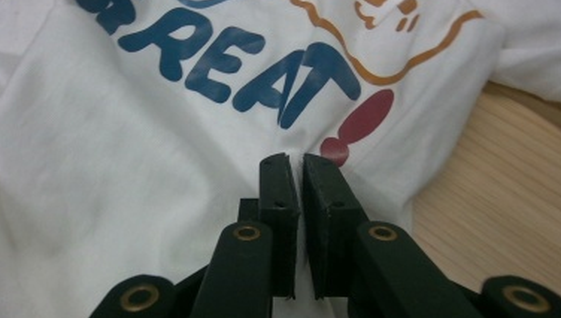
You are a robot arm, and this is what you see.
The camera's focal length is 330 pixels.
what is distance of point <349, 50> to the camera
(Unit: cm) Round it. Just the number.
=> 11
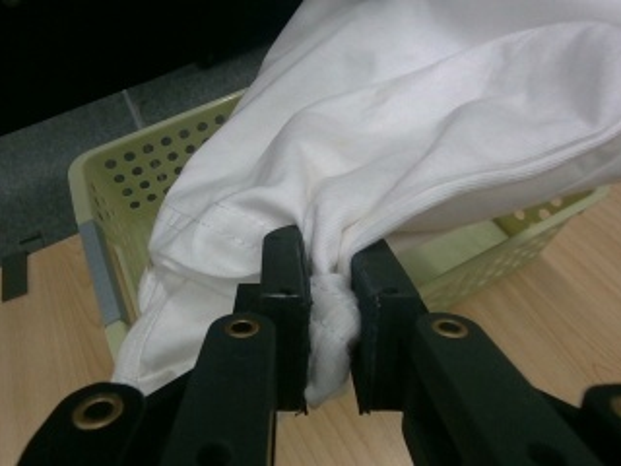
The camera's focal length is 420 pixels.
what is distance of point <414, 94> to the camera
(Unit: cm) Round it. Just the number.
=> 13
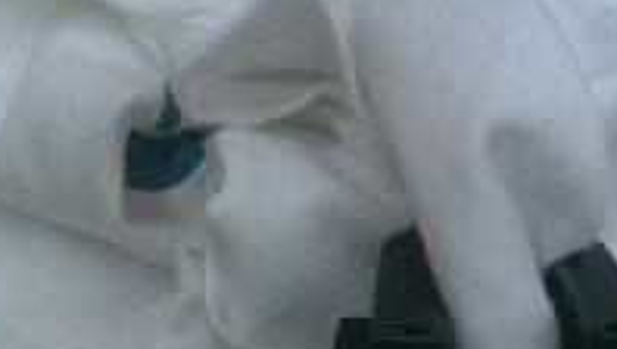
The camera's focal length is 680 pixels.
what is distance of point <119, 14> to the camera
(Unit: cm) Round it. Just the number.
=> 15
